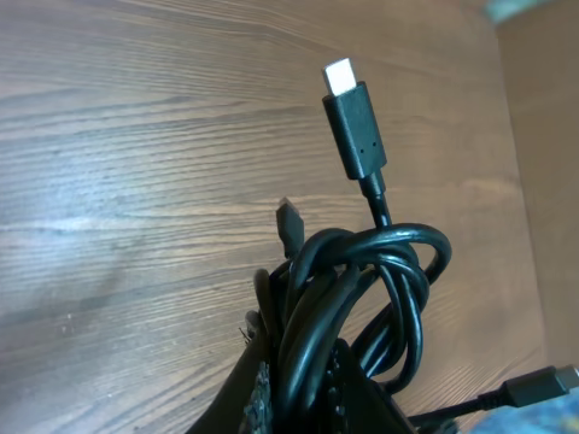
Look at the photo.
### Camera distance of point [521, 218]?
849mm

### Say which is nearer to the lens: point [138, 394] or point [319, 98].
point [138, 394]

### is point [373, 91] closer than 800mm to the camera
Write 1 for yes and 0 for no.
1

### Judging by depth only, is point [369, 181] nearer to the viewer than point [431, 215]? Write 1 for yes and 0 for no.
1

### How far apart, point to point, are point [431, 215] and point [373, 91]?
229mm

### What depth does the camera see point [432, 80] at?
705mm

